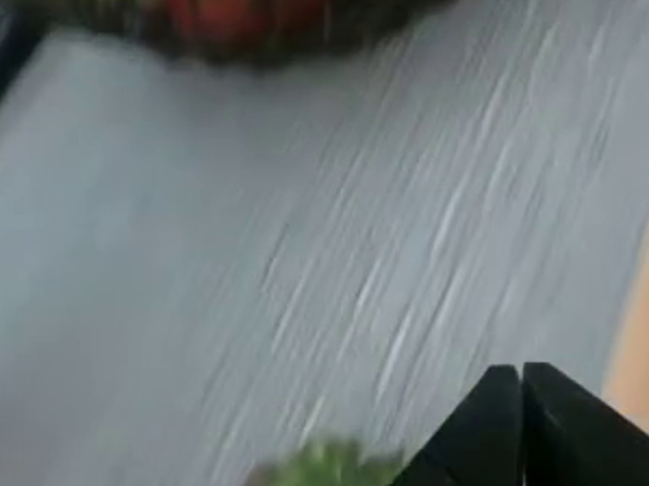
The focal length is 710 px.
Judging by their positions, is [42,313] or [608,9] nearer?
[608,9]

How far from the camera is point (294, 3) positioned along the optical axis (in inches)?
10.43

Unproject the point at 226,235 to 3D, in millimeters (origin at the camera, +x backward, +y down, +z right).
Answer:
(-308, -3, -39)

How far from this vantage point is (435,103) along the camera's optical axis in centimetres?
29.3

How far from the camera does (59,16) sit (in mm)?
291

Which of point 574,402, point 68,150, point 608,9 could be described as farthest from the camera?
point 68,150

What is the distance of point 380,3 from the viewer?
0.28 metres

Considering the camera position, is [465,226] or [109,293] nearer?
[465,226]

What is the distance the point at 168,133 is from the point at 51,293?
0.296 ft

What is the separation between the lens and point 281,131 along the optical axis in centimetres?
32.4

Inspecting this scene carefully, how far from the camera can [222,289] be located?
294 mm

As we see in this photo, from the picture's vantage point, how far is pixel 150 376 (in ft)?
0.95

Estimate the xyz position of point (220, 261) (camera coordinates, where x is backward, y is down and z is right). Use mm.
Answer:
(-302, 8, -41)

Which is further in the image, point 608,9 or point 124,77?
point 124,77

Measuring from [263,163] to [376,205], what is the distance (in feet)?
0.20

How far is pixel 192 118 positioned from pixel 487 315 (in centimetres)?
18.5

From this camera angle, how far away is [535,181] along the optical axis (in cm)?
25.4

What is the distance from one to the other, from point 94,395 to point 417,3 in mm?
206

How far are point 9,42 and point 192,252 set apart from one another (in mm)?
206

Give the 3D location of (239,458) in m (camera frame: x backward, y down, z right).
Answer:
(-0.254, 0.076, -0.029)

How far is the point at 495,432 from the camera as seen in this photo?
3.02 inches

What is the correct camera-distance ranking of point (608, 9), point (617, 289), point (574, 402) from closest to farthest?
point (574, 402) < point (617, 289) < point (608, 9)

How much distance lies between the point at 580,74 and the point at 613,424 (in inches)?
8.71
